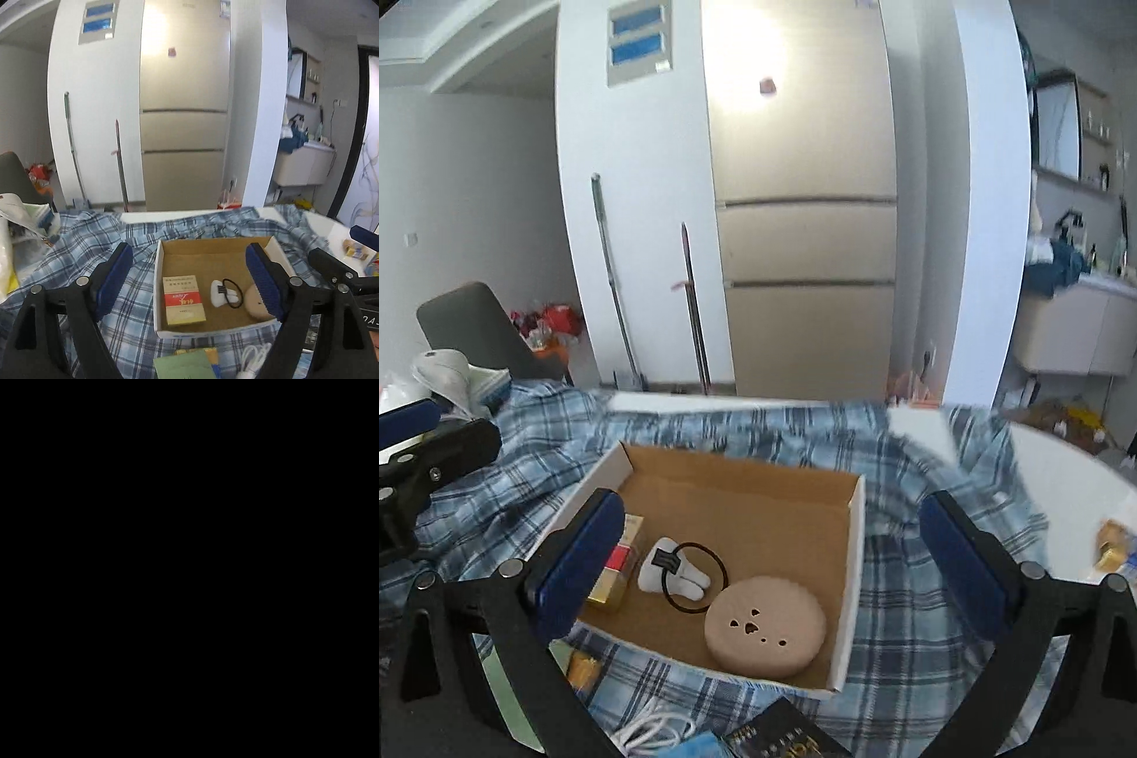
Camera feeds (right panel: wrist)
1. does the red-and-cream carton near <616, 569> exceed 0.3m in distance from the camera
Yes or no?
No
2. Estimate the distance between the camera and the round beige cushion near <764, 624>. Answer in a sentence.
The distance from the camera to the round beige cushion near <764, 624> comes out to 0.20m.
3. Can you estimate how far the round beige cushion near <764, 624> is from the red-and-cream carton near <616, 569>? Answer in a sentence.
The Euclidean distance from the red-and-cream carton near <616, 569> to the round beige cushion near <764, 624> measures 0.12m.
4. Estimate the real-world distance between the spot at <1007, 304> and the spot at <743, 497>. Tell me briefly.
Straight-line distance, the spot at <1007, 304> to the spot at <743, 497>: 1.19m.
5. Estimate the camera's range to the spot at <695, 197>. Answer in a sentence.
The distance from the camera to the spot at <695, 197> is 1.42m.
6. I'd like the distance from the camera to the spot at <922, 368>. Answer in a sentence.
The photo places the spot at <922, 368> at a depth of 1.51m.
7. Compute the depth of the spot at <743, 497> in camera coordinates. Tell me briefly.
The spot at <743, 497> sits 0.33m from the camera.
